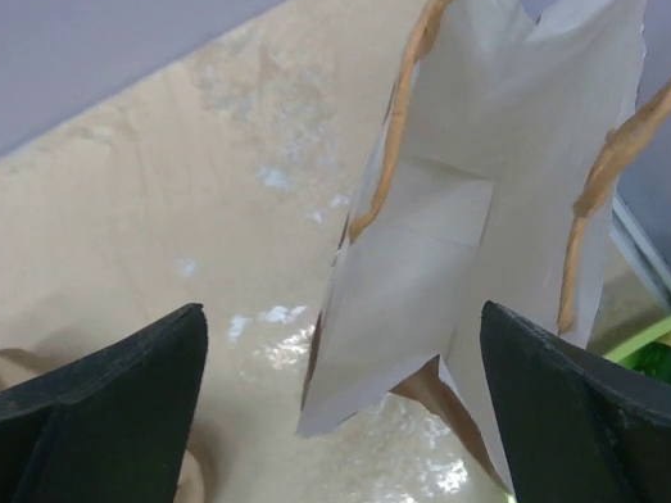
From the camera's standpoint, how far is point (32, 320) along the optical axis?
1.460ft

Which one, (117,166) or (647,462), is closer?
(647,462)

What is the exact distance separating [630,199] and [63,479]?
524 mm

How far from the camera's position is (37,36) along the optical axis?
383 mm

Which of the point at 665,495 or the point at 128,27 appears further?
the point at 128,27

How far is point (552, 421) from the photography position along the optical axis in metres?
0.10

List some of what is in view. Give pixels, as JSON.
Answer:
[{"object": "paper bag", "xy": [479, 221]}]

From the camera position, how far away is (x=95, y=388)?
0.279 ft

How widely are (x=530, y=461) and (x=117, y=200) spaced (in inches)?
17.21

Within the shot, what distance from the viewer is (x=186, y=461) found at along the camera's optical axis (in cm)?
35.1

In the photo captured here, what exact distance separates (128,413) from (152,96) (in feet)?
1.44

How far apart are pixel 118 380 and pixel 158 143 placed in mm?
416

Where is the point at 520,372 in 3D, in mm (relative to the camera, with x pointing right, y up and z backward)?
(42, -28, -114)

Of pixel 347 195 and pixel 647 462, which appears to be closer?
pixel 647 462

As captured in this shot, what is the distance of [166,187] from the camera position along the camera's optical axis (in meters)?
0.46

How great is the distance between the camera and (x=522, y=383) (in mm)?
112

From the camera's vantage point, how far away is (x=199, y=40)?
0.48 meters

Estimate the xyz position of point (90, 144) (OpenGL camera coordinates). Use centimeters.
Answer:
(-22.7, 9.9, -47.1)
